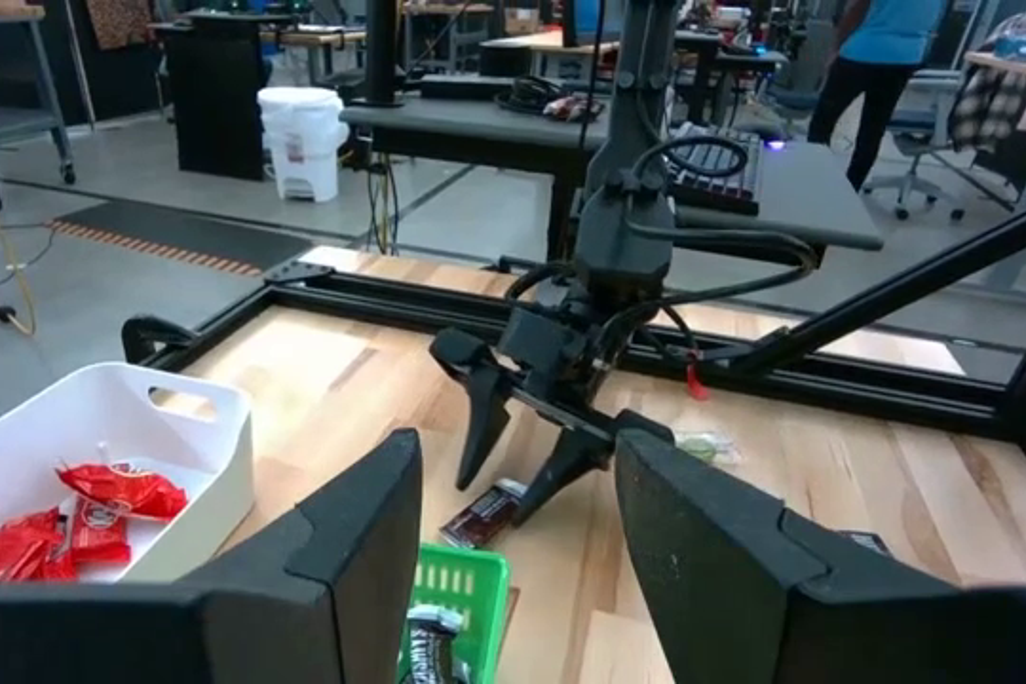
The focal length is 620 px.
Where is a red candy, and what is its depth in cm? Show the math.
Location: (124, 487)
Edges: (114, 509), (129, 466)
Size in the image = √((129 - 114)² + (509 - 466)²) = 46 px
Actual size ≈ 3.0 cm
Distance from the camera = focal length × actual size / size in the image = 620 × 3.0 / 46 = 40.4 cm
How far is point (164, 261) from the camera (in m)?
3.076
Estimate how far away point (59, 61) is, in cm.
466.4
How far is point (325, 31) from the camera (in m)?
4.407
